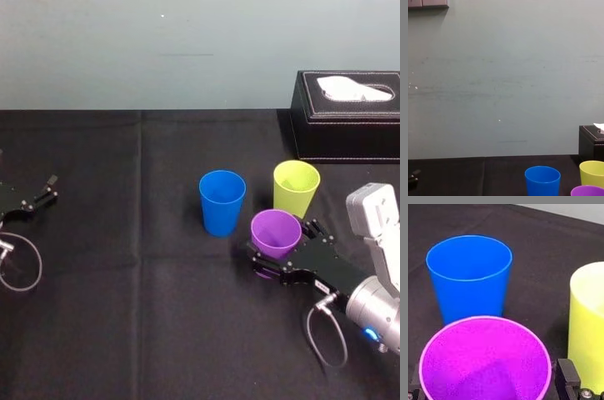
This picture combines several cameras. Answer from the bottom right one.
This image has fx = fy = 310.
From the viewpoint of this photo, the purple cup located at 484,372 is 189 millimeters away.
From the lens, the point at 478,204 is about 501 millimeters away.
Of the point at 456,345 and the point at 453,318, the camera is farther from the point at 453,318.
